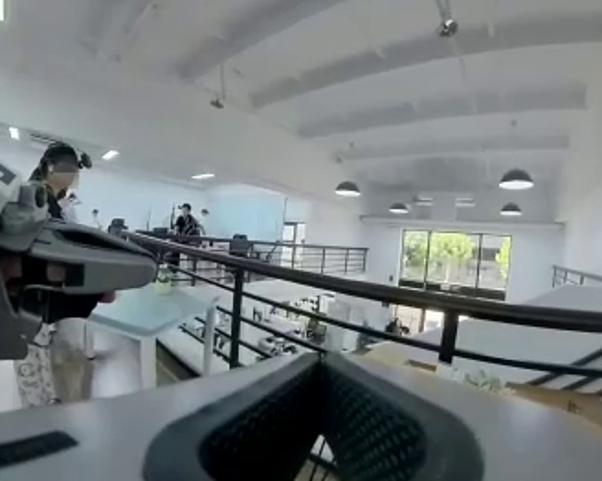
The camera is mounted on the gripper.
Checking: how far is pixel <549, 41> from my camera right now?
Somewhere near 194.6 cm.
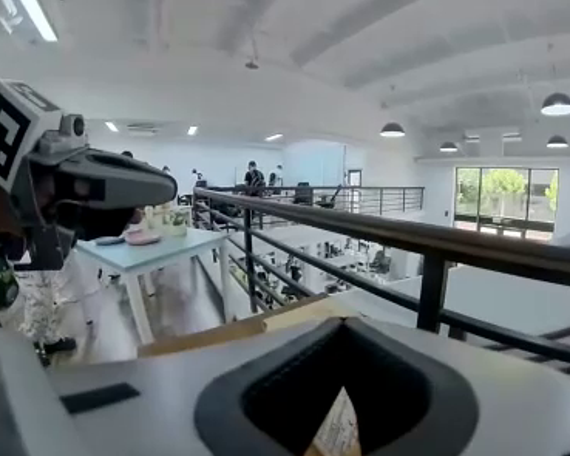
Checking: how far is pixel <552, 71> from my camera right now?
Somewhere near 190.7 cm.
